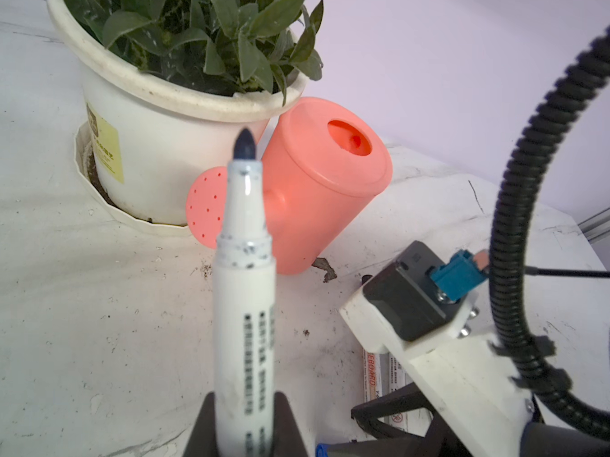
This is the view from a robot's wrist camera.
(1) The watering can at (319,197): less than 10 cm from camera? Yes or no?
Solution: No.
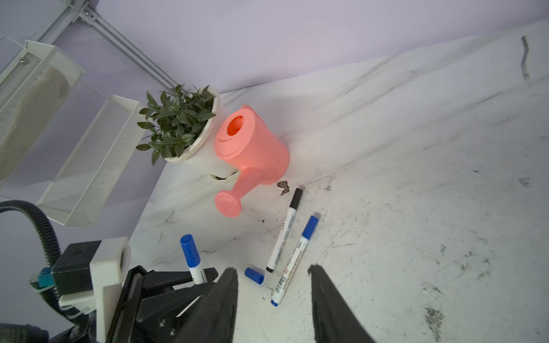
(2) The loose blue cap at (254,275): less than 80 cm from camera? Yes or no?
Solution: Yes.
